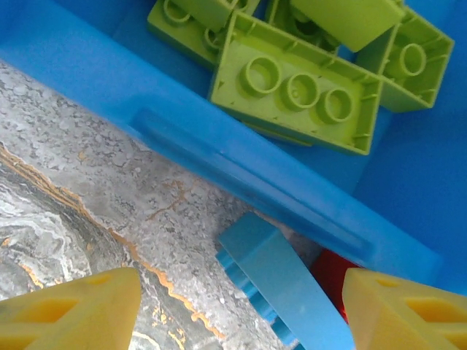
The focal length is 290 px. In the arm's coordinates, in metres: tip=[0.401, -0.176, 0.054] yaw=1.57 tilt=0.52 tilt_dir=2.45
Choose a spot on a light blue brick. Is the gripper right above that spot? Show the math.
Light blue brick: at (281, 284)
Where the gripper would land: (227, 266)
Error right in the image: about 0.017 m
Error up in the image: about -0.005 m
Image right, in the arm's axes = (cos(yaw), sin(yaw)) = (cos(1.57), sin(1.57)) = (0.001, 1.000)
Image up, in the arm's axes = (-sin(yaw), cos(yaw)) = (-1.000, 0.001)
Move = error right * image right + error up * image up = 0.017 * (0.001, 1.000) + (-0.005) * (-1.000, 0.001) = (0.005, 0.017) m
Goal = tip + move = (0.401, -0.176) + (0.005, 0.017) = (0.406, -0.159) m
Length of the move = sqrt(0.005^2 + 0.017^2) = 0.018 m
Lined up (within 0.02 m)? 0.018 < 0.02, so yes
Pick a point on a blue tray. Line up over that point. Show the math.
Blue tray: at (219, 153)
Where the gripper would land: (227, 266)
Error right in the image: about -0.013 m
Error up in the image: about 0.042 m
Image right, in the arm's axes = (cos(yaw), sin(yaw)) = (cos(1.57), sin(1.57)) = (0.001, 1.000)
Image up, in the arm's axes = (-sin(yaw), cos(yaw)) = (-1.000, 0.001)
Move = error right * image right + error up * image up = -0.013 * (0.001, 1.000) + 0.042 * (-1.000, 0.001) = (-0.042, -0.013) m
Goal = tip + move = (0.401, -0.176) + (-0.042, -0.013) = (0.359, -0.189) m
Length of the move = sqrt((-0.042)^2 + (-0.013)^2) = 0.044 m
Lined up already (within 0.02 m)? 0.044 >= 0.02, so no
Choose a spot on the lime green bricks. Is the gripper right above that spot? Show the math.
Lime green bricks: at (295, 87)
Where the gripper would land: (227, 266)
Error right in the image: about 0.025 m
Error up in the image: about 0.067 m
Image right, in the arm's axes = (cos(yaw), sin(yaw)) = (cos(1.57), sin(1.57)) = (0.001, 1.000)
Image up, in the arm's axes = (-sin(yaw), cos(yaw)) = (-1.000, 0.001)
Move = error right * image right + error up * image up = 0.025 * (0.001, 1.000) + 0.067 * (-1.000, 0.001) = (-0.067, 0.025) m
Goal = tip + move = (0.401, -0.176) + (-0.067, 0.025) = (0.334, -0.151) m
Length of the move = sqrt((-0.067)^2 + 0.025^2) = 0.072 m
Lined up (within 0.02 m)? 0.072 >= 0.02, so no
